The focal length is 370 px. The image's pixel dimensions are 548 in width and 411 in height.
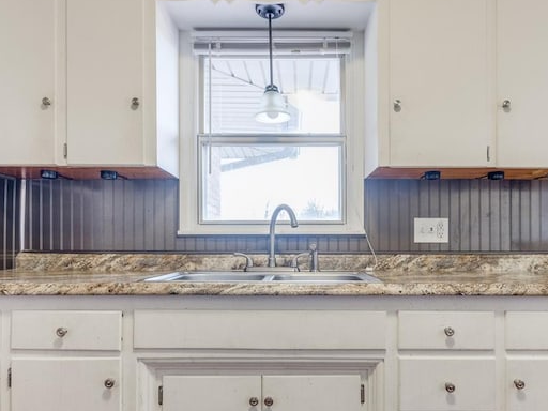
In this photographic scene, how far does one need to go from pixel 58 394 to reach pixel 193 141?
121cm

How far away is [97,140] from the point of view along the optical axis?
1.49 m

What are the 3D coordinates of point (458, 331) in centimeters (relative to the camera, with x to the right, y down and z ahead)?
(60, 41, 120)

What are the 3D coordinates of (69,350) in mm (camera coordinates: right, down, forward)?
(-676, 478, 1170)

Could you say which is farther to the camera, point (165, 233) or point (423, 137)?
point (165, 233)

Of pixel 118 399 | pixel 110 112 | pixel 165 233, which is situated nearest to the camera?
pixel 118 399

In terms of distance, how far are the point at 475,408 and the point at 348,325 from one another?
0.49 m

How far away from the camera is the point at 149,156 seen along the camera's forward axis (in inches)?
59.2

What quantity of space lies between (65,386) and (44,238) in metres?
0.88

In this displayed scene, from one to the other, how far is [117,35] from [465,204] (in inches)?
67.7

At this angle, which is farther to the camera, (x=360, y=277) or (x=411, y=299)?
(x=360, y=277)

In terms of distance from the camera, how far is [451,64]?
1524 mm

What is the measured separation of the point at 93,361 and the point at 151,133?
2.89 ft

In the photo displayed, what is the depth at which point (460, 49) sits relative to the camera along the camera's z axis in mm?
1525

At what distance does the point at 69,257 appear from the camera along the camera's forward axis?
5.73ft

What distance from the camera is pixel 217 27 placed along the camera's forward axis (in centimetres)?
184

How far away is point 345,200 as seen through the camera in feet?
6.06

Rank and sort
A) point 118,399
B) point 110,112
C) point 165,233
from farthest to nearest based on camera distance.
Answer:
point 165,233 > point 110,112 > point 118,399

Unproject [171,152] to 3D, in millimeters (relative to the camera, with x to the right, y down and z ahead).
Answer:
(-480, -246, 1722)

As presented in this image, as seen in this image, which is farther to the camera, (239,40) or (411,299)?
(239,40)

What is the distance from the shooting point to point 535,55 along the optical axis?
1.53 metres

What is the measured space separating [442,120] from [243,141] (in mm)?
908

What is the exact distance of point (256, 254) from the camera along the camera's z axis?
69.8 inches
